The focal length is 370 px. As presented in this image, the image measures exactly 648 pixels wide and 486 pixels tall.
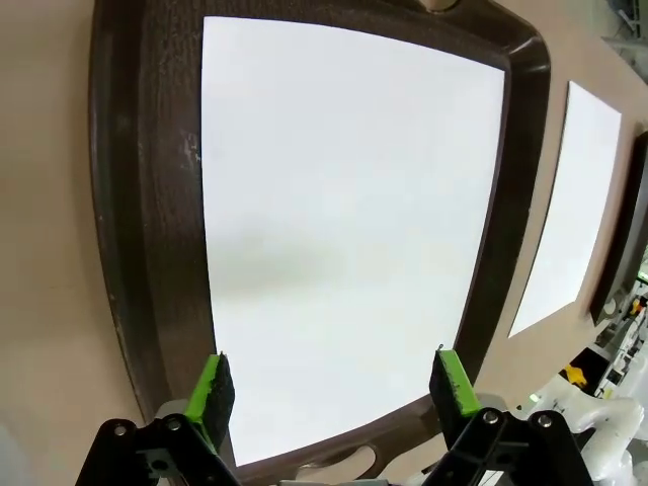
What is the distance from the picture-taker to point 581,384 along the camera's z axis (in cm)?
196.9

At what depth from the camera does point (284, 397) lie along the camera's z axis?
236mm

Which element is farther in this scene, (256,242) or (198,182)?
(256,242)

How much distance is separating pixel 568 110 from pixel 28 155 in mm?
430

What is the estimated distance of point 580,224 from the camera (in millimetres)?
398

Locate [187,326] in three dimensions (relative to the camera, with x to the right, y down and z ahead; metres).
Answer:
(-0.072, 0.045, 0.184)

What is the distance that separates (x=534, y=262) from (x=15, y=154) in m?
0.44

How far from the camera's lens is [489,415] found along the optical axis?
0.09 meters

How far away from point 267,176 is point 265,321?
8.3cm

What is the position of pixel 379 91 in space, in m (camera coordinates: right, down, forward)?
(0.031, -0.082, 0.186)

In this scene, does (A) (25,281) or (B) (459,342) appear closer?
(A) (25,281)

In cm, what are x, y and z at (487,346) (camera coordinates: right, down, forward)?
(15.4, 9.7, 30.7)

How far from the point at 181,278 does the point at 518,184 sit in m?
0.25

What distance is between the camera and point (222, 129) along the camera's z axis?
6.12 inches

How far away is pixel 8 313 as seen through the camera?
0.444ft

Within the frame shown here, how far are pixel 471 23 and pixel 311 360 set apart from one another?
0.25 meters

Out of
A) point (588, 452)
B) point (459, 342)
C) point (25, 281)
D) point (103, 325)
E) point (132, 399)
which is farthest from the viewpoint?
point (588, 452)

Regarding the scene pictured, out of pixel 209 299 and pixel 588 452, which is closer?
pixel 209 299

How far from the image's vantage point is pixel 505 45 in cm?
20.9

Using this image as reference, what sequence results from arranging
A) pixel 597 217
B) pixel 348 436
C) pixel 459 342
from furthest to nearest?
pixel 597 217, pixel 459 342, pixel 348 436

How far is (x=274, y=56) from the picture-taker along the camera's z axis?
153 millimetres

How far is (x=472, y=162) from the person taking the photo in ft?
0.79

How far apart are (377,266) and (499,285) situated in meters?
0.13
